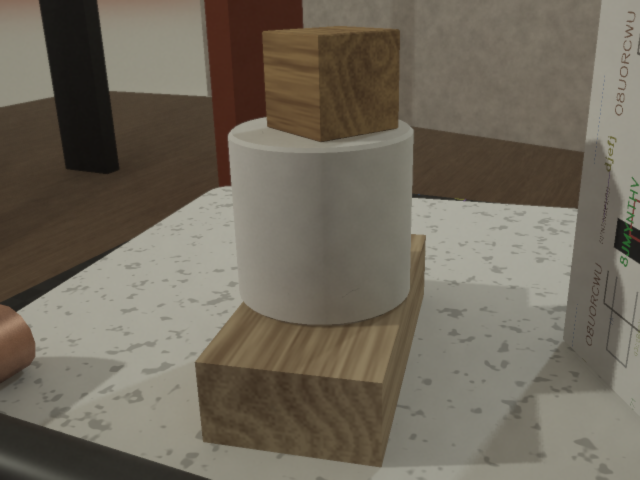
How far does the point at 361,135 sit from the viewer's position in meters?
0.220

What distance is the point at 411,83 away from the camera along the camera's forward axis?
13.249 feet

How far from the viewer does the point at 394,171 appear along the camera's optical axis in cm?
21.6

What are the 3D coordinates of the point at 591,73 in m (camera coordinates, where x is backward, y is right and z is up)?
(-3.282, 1.310, 0.803)

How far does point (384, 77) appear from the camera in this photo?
8.60 inches

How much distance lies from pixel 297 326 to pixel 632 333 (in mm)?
110

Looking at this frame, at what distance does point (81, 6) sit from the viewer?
9.740 feet

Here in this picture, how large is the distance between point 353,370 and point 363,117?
80 millimetres

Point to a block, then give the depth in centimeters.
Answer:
(332, 81), 20.7 centimeters

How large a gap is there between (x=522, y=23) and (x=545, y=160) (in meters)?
0.743

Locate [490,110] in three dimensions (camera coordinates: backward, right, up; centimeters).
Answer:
(-371.8, 93.2, 70.8)

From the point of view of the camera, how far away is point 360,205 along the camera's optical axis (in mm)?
212

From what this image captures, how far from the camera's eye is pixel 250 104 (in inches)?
100.02

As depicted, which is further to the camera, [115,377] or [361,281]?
[115,377]

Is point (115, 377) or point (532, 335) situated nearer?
point (115, 377)

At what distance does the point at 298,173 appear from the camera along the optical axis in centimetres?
20.7

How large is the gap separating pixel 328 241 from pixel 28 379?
130 millimetres

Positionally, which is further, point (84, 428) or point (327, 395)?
point (84, 428)
